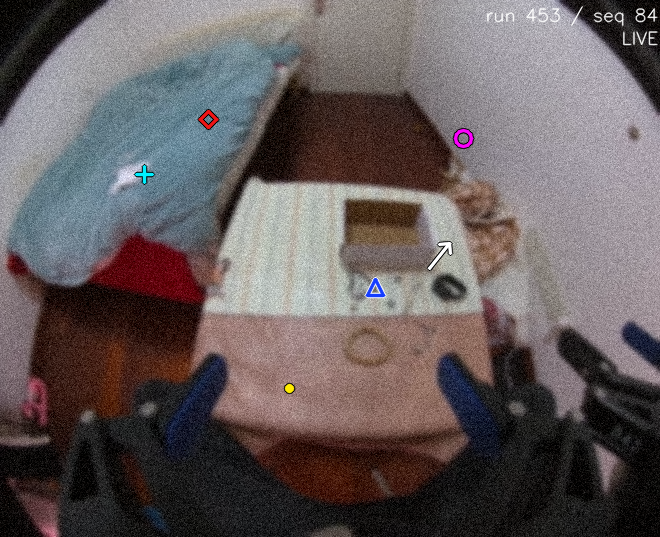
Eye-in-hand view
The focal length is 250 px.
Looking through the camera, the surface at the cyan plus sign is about 43.5 cm away.
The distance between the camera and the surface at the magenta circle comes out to 118.8 cm.
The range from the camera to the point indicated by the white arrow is 54.5 cm.
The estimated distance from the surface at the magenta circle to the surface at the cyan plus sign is 155.8 cm.
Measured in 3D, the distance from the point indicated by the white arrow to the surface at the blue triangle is 22.4 cm.
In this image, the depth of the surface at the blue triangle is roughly 48.8 cm.
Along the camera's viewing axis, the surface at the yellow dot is 39.5 cm out.
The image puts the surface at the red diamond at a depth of 61.4 cm.
